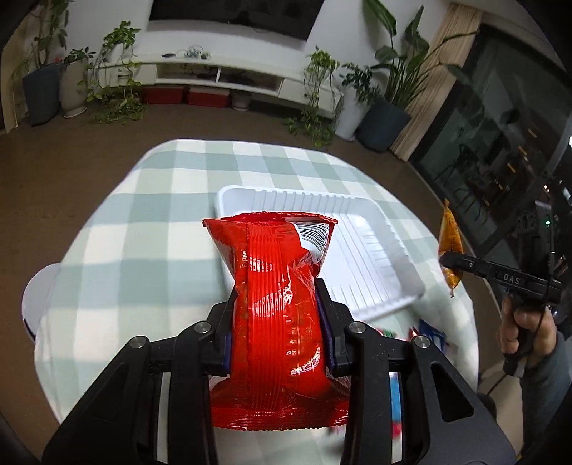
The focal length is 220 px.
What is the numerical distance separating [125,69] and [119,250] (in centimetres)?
171.9

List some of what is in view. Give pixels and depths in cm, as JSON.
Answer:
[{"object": "white ribbed tray", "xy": [361, 246], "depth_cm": 33.4}, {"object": "white TV bench", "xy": [222, 74], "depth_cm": 143.9}, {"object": "orange packet", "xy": [449, 233], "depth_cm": 20.1}, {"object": "red snack bag", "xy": [275, 279], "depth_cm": 8.2}]

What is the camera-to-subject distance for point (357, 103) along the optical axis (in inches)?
66.02

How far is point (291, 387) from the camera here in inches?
2.43

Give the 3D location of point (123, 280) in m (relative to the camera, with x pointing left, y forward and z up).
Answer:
(0.161, 0.182, -0.055)

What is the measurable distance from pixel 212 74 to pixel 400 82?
174.1 centimetres

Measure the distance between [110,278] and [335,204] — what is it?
34.3 cm

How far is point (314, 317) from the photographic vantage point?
81 millimetres

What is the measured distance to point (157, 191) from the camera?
27.2 centimetres

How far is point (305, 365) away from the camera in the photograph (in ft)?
0.218

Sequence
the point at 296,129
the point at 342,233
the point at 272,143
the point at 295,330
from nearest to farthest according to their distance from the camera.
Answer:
the point at 295,330
the point at 342,233
the point at 272,143
the point at 296,129

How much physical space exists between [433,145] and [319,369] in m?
3.136

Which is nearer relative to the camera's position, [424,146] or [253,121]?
[253,121]

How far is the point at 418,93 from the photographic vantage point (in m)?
1.576

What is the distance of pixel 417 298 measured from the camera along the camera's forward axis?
0.870 ft

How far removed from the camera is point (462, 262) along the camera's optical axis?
0.186m

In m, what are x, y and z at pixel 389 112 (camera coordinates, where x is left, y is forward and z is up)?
(-1.041, 1.668, 1.083)

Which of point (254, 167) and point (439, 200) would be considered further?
point (439, 200)
